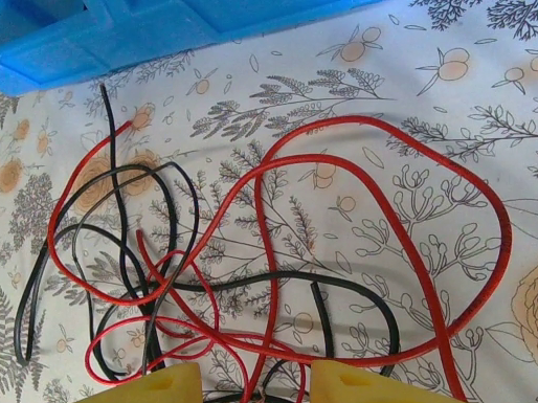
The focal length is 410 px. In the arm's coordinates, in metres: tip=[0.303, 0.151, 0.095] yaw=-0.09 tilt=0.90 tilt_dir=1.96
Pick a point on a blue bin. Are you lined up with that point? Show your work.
Blue bin: pixel (170, 17)
Where the gripper would land if it went straight down: (359, 372)
Offset right in the image ~ -0.060 m
Offset up in the image ~ 0.163 m
Image right, in the arm's axes = (cos(yaw), sin(yaw)) = (cos(-0.09), sin(-0.09)) = (0.996, -0.090)
Image up, in the arm's axes = (-sin(yaw), cos(yaw)) = (0.090, 0.996)
Move = offset right * image right + offset up * image up = -0.060 * (0.996, -0.090) + 0.163 * (0.090, 0.996) = (-0.045, 0.168) m
Target = tip + move = (0.303, 0.151) + (-0.045, 0.168) = (0.258, 0.319) m
Length of the move = sqrt((-0.045)**2 + 0.168**2) = 0.174 m
Lined up (within 0.02 m)? 0.174 >= 0.02, so no
